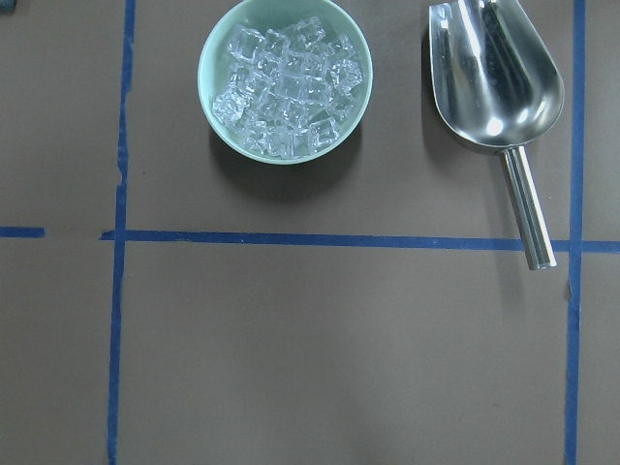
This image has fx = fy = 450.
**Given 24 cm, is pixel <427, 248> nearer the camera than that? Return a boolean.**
False

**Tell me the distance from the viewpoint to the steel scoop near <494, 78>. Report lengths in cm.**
37.0 cm

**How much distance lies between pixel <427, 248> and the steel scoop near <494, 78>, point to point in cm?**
15.1 cm

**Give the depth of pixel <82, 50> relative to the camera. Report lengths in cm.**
41.4 cm

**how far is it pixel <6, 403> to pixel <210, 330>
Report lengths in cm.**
20.5 cm

